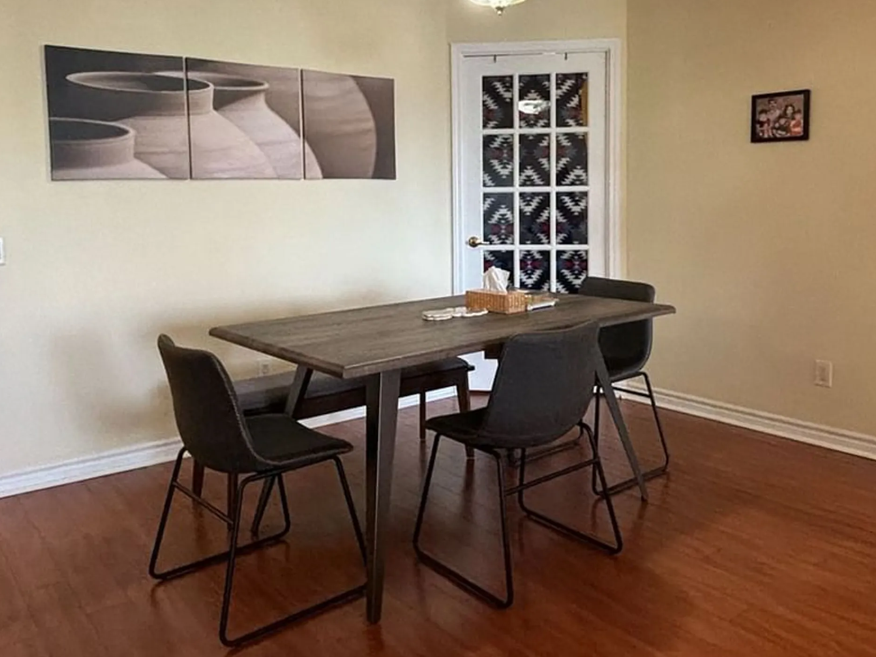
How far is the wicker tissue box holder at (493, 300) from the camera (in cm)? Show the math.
Endpoints: (464, 301), (529, 303)
Physical span ≈ 26.3 cm
Apparent span = √((529 - 464)² + (303 - 301)²) = 65 px
Focal length ≈ 760 px
Depth = focal length × physical span / apparent span = 760 × 26.3 / 65 = 307.5 cm
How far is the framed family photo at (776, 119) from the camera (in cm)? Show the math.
Endpoints: (750, 116), (810, 116)
Physical span ≈ 29.8 cm
Apparent span = 810 - 750 = 60 px
Depth = focal length × physical span / apparent span = 760 × 29.8 / 60 = 377.5 cm
